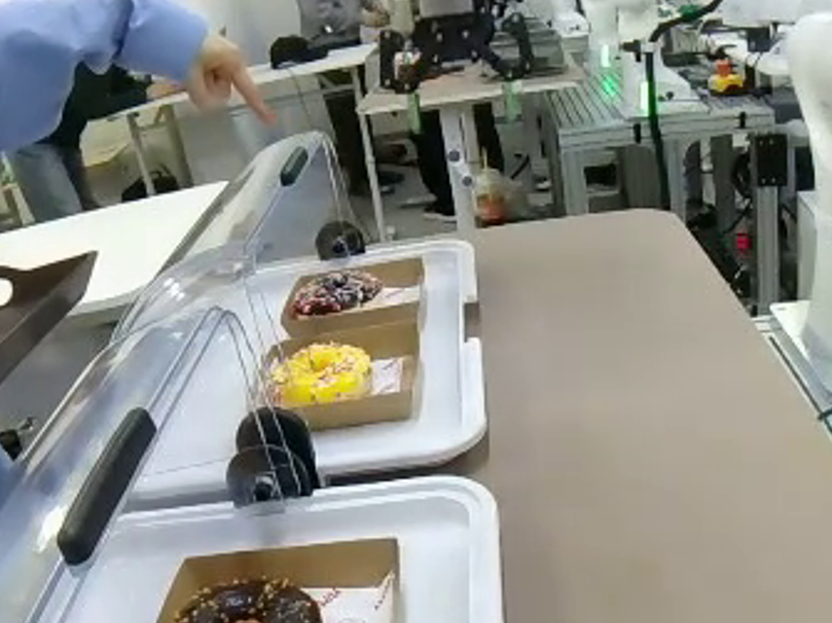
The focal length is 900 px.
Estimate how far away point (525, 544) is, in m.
0.577
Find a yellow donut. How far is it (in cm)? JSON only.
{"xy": [321, 371], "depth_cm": 76.0}
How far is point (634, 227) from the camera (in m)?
1.044
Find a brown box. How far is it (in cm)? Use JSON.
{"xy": [356, 562], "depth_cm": 55.1}
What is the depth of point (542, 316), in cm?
86.7
